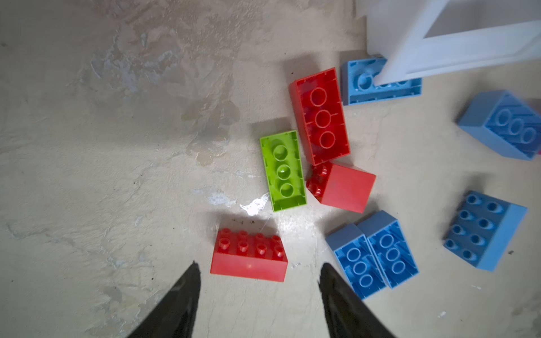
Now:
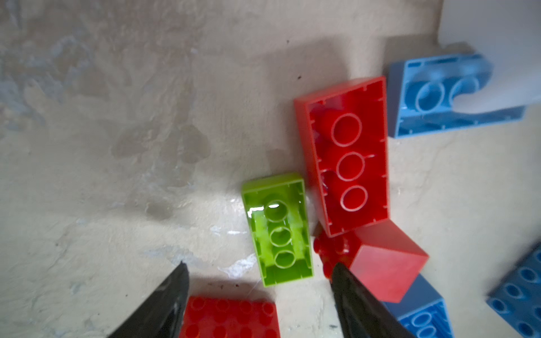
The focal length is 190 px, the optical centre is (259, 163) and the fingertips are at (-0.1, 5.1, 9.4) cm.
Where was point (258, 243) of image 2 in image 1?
[269, 178]
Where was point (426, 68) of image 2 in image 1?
[362, 67]
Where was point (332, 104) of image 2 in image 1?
[310, 84]
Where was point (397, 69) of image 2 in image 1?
[344, 66]
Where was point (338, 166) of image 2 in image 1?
[315, 118]
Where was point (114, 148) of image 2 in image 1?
[182, 114]
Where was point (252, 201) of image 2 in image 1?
[265, 145]
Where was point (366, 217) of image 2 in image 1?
[336, 153]
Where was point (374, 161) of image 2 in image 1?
[336, 116]
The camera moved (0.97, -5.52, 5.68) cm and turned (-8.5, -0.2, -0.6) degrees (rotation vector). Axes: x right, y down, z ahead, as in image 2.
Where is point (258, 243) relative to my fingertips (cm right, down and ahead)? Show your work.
Match in image 1: (269, 178)
Lens distortion: small
With the camera's turn undone = (269, 178) rotated by (8.5, 0.2, 0.6) degrees = (270, 150)
Shift in y = 150 - 243 = -93 px
Pixels from centre = 150 - 163 = -13 px
Depth = (focal length * move down - pixels from centre * move ahead) / shift = (190 * (-5.52) - (-13) * 5.68) / (-93) = (-1048.8 - (-73.84)) / (-93) = -974.96 / (-93) = 10.5 cm
Right of the camera ≈ -0.1 cm
Down from the camera ≈ 4.1 cm
Offset = (right, down, depth) - fingertips = (-0.1, 4.1, 10.5) - (-0.1, 5.1, 9.4) = (0.0, -1.0, 1.1) cm
Between the fingers? maybe
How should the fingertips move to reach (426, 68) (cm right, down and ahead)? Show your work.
Match in image 1: (362, 67)
Lens distortion: small
With the camera's turn undone = (362, 67) rotated by (8.5, 0.2, 0.6) degrees = (374, 29)
Shift in x = 374 - 426 = -52 px
Pixels from centre = 374 - 259 = 115 px
Depth = (focal length * move right - pixels from centre * move ahead) / shift = (190 * 0.97 - 115 * 5.68) / (-52) = (184.3 - 653.2) / (-52) = -468.9 / (-52) = 9.0 cm
Right of the camera ≈ 8.0 cm
Down from the camera ≈ -4.2 cm
Offset = (right, down, depth) - fingertips = (8.0, -4.2, 9.0) - (-0.1, 5.1, 9.4) = (8.1, -9.3, -0.4) cm
Between the fingers? no
